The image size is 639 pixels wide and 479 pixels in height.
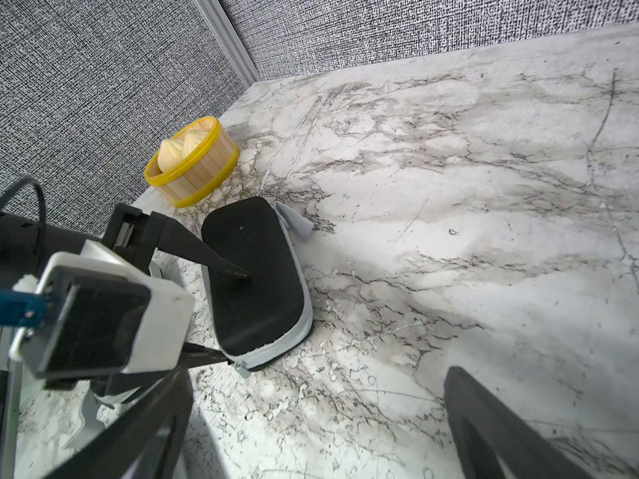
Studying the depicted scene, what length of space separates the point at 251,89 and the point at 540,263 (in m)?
0.76

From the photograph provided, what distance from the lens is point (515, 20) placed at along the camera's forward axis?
0.32 meters

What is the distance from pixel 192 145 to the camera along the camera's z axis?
44.8 cm

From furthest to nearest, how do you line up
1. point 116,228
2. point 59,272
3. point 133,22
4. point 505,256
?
point 133,22, point 505,256, point 116,228, point 59,272

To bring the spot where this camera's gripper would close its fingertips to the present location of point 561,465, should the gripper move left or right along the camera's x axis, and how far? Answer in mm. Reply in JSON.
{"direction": "right", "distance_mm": 51}

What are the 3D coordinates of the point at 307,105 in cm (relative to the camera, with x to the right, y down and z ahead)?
(-2.4, -24.2, 51.1)

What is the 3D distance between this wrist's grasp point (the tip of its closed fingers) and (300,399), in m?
0.13

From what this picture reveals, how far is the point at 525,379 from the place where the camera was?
0.16 meters

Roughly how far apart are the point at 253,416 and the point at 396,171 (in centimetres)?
25.6

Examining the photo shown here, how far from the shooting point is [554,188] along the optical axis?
212 millimetres

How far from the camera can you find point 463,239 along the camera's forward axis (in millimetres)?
221

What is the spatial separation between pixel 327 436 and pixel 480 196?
0.22m

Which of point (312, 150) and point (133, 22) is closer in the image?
point (312, 150)

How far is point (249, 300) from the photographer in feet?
0.72

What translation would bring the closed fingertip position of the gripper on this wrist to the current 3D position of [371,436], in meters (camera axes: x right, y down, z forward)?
(0.033, 0.070, 0.080)

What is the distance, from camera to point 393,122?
1.156ft

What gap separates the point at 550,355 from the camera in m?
0.16

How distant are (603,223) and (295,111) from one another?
46.8 centimetres

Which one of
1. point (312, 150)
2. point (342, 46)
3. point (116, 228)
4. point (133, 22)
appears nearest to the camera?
point (116, 228)

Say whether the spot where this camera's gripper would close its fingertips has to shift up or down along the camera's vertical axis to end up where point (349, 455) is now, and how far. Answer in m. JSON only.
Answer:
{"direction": "down", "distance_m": 0.081}

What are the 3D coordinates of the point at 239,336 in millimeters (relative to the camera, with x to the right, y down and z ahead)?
(-60, 68, 205)

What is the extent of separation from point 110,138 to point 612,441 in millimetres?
835

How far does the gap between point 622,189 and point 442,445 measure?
20.8 centimetres

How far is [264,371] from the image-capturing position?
0.767 ft

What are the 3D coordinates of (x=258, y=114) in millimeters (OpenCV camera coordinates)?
(-137, -262, 595)

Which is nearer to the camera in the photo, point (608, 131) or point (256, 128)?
point (608, 131)
